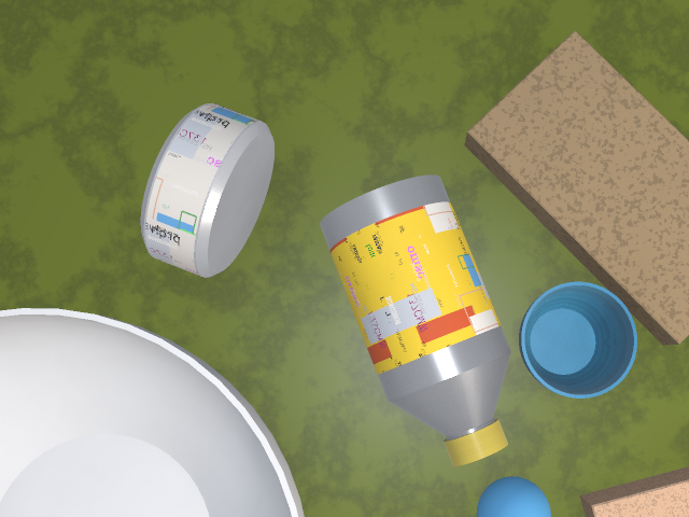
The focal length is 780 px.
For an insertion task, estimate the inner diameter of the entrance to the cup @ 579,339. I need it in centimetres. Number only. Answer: 5
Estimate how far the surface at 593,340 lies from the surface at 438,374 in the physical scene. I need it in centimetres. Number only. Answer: 11
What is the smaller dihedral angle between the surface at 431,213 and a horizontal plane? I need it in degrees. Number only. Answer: 37
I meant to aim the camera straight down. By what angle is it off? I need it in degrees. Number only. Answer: 9
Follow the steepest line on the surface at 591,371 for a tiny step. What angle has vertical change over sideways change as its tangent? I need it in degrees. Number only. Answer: 70
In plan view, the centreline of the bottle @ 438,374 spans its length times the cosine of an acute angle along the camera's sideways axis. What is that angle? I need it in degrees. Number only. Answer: 69
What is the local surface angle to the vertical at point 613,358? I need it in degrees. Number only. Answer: 12
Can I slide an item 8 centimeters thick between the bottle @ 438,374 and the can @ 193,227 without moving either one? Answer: no
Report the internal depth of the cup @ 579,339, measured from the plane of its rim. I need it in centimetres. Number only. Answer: 5
